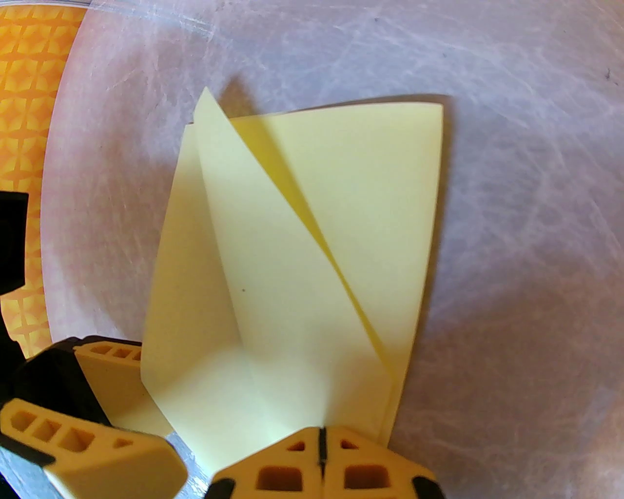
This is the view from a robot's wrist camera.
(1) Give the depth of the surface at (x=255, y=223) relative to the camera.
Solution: 9.2 cm
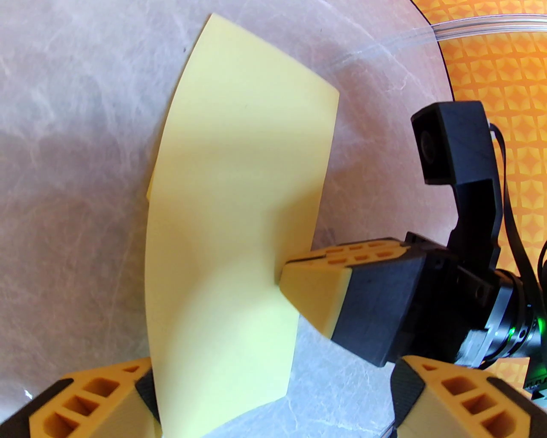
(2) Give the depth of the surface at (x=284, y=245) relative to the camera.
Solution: 15.3 cm
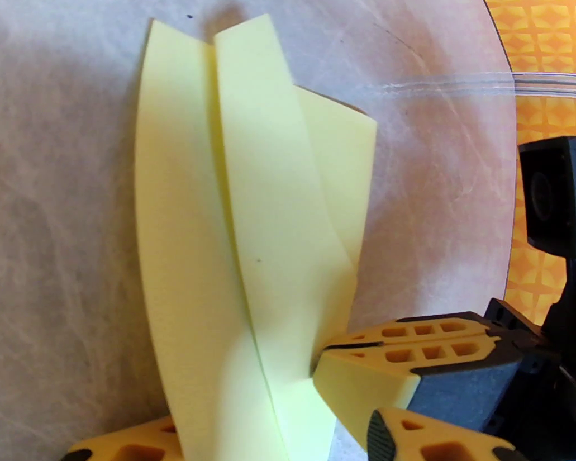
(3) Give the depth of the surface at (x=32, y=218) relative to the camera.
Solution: 5.9 cm
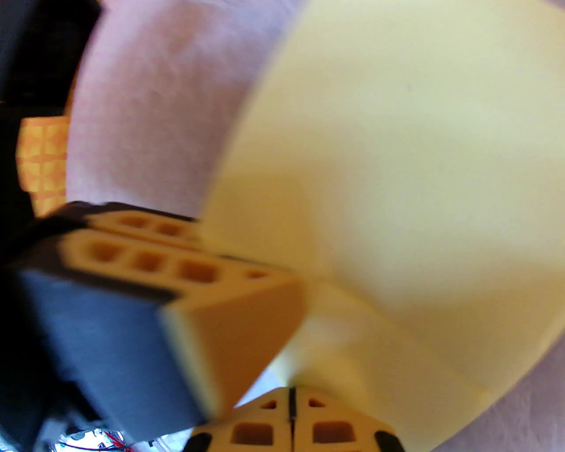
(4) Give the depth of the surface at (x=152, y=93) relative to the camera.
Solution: 14.5 cm
